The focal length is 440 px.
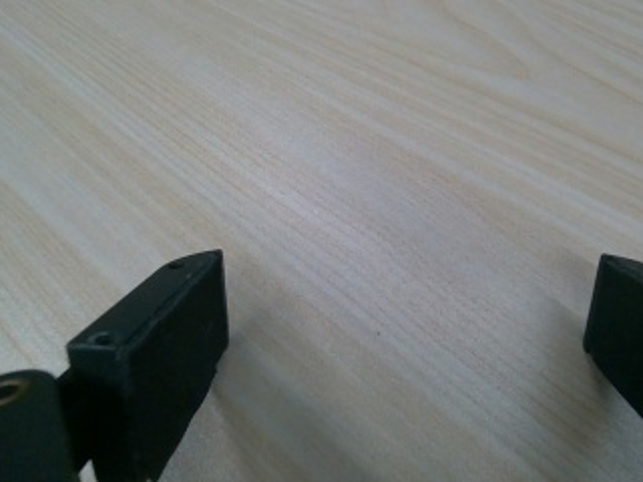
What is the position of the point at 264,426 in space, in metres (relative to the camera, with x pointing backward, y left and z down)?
(-0.095, 0.012, 0.040)

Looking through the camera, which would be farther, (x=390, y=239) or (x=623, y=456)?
(x=390, y=239)

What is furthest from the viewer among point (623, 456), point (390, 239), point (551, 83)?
point (551, 83)

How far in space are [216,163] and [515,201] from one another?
0.086m

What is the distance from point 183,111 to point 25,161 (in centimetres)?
4.8

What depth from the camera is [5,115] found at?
0.147 meters

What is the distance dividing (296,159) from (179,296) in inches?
2.79

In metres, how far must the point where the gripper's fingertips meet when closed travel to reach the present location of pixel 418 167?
0.032

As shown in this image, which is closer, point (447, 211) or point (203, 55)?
point (447, 211)

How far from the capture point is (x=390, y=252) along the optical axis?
0.368ft

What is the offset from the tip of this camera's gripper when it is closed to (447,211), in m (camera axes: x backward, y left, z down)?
(-0.005, -0.015, -0.014)

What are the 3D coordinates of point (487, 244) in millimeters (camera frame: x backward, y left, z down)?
(-111, -43, 1)

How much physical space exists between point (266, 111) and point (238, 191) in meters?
0.031

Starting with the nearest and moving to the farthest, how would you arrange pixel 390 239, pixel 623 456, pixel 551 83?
1. pixel 623 456
2. pixel 390 239
3. pixel 551 83

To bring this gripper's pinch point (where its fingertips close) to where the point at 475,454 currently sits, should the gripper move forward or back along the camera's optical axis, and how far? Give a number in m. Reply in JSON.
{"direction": "back", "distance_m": 0.023}

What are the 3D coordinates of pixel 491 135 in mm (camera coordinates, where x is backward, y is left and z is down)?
(-127, -51, -32)

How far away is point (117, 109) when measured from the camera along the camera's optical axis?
14.5 centimetres

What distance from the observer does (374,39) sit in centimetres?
15.2

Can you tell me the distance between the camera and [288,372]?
0.329 feet

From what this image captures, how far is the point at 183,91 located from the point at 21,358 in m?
0.089

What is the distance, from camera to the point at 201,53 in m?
0.155

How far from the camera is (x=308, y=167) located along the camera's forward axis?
0.417ft

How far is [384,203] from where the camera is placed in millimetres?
119

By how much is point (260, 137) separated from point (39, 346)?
78mm

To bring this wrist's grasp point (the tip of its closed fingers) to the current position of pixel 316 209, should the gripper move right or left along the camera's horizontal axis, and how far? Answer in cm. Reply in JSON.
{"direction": "left", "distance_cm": 2.1}

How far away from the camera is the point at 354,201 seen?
0.120m
